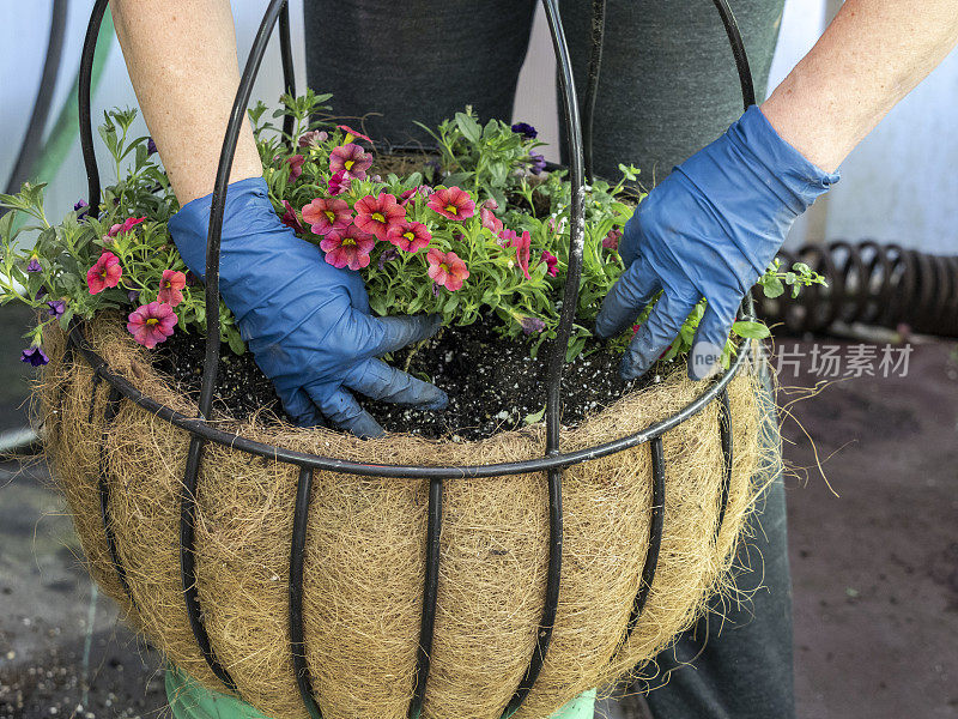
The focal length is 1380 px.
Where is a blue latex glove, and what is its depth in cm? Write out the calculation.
Position in the image: (303, 314)
Edge pixels: (195, 201), (425, 408)
Size in the image = √((425 − 195)² + (408 − 201)²) = 309 px
Actual size ≈ 19.0 cm
Depth = focal length × actual size / size in the image = 1380 × 19.0 / 309 = 84.9 cm
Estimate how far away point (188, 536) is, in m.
0.773
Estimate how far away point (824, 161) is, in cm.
85.3
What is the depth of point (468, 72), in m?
1.150
